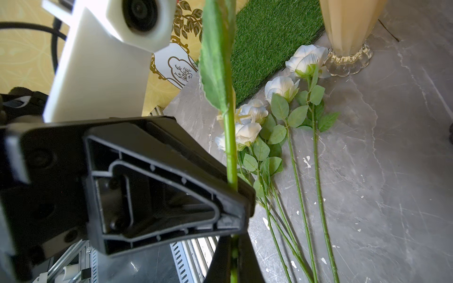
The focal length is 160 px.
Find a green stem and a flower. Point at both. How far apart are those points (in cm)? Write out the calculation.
Green stem: pixel (313, 122), depth ≈ 34.9 cm
Flower: pixel (282, 85), depth ≈ 36.4 cm
Gap in the image plane ≈ 10.2 cm
Depth gap = 36.4 - 34.9 = 1.5 cm
Total distance = √(gap in the image plane² + depth gap²) = √(10.2² + 1.5²) = 10.3 cm
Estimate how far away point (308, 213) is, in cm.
31.2
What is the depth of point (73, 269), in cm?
59.0
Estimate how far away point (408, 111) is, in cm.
28.8
